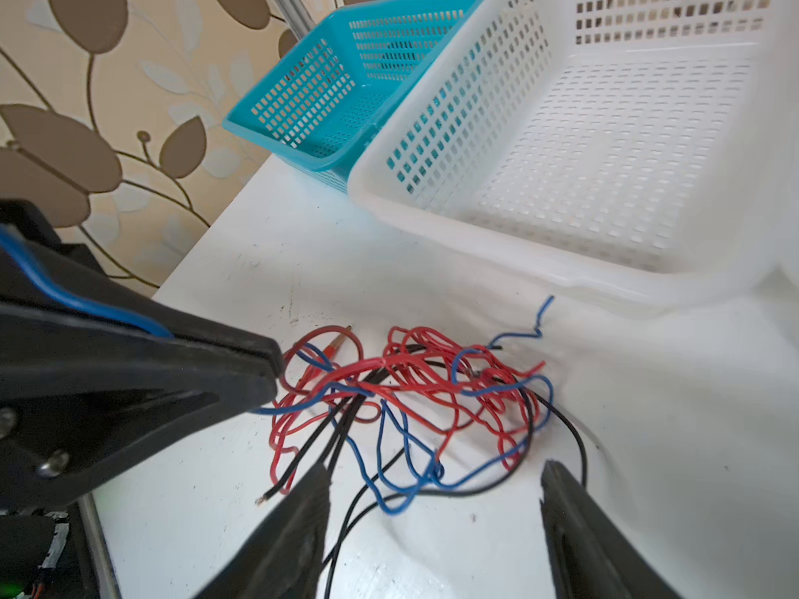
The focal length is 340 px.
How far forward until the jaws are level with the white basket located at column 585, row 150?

That'd be 27.5 cm.

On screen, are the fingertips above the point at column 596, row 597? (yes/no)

Yes.

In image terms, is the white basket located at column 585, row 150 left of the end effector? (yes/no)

no

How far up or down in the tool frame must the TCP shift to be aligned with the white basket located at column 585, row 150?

The gripper should go 5.6 cm up.

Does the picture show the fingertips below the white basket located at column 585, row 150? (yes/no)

Yes.

